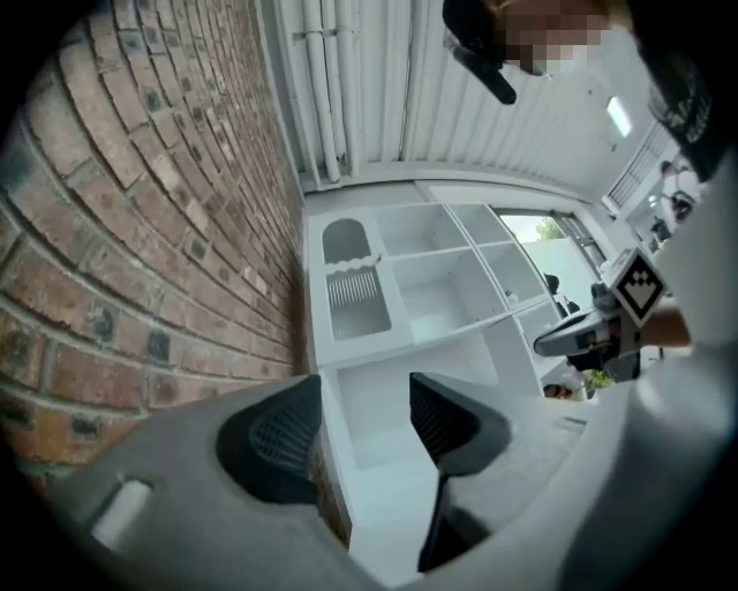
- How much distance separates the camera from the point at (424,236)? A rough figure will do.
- That's 100 cm.
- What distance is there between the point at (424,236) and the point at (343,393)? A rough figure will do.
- Best guess: 96 cm.
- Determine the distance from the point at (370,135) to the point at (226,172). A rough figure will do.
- They're about 145 cm apart.
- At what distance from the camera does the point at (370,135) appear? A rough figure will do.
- It's 122 cm away.
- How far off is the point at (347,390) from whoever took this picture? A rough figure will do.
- It's roughly 71 cm from the lens.
